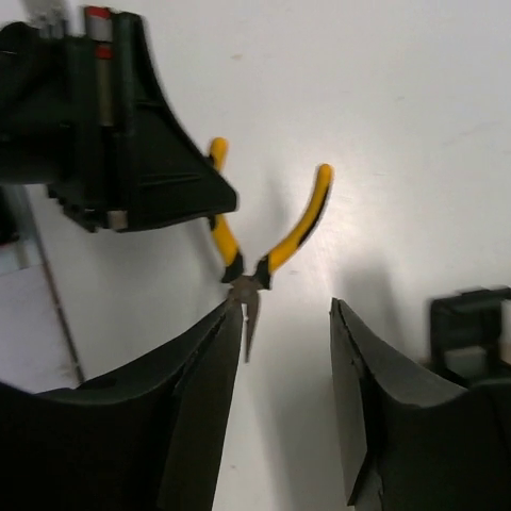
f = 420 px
Input: Switching this landscape shot to portrait by rotating it 90 degrees to the right, is the pliers @ x=244, y=286 above or below the black latch @ x=466, y=319?
Output: Above.
Input: Would it be wrong to say the black latch @ x=466, y=319 is in the right half of the picture?
Output: No.
